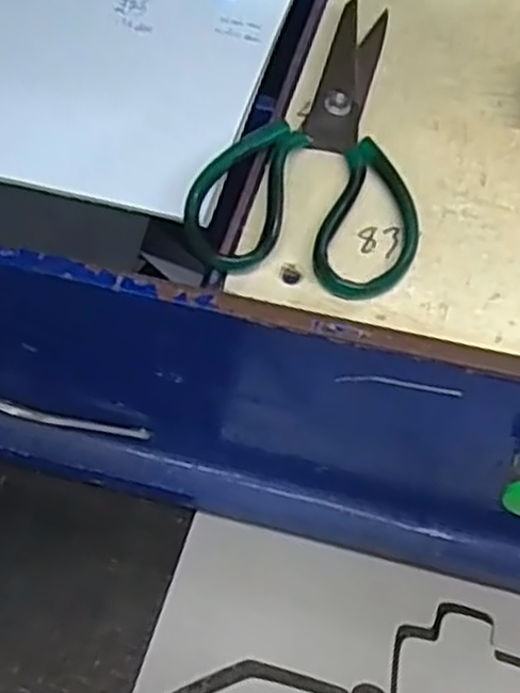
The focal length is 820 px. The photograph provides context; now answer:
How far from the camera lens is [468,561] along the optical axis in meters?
0.523

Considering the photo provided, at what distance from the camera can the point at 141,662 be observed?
1.929ft

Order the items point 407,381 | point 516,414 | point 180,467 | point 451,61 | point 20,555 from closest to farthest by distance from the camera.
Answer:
point 407,381, point 516,414, point 451,61, point 180,467, point 20,555

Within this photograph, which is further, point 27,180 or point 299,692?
point 299,692

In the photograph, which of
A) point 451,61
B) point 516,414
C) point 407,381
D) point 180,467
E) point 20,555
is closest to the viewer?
point 407,381

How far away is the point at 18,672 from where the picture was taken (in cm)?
59.5

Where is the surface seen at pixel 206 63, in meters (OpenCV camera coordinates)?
(-0.032, -0.168, 0.494)

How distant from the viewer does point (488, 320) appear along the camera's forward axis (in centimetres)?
38.4

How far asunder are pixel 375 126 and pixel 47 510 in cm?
40.2

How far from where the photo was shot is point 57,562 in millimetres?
636

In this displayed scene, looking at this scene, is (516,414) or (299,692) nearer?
(516,414)

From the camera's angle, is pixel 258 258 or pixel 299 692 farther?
pixel 299 692

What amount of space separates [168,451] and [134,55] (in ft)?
0.814

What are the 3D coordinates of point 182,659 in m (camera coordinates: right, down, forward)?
(-0.057, 0.229, 0.589)

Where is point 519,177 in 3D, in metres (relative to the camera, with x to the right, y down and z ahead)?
(0.137, -0.089, 0.433)

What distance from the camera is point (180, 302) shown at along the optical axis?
0.383 m

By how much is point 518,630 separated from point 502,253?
314mm

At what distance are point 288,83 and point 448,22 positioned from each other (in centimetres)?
10.9

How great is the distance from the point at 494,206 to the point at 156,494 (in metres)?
0.293

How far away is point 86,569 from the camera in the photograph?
62.8 cm

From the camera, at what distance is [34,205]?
18.59 inches

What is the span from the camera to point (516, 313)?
1.264 ft
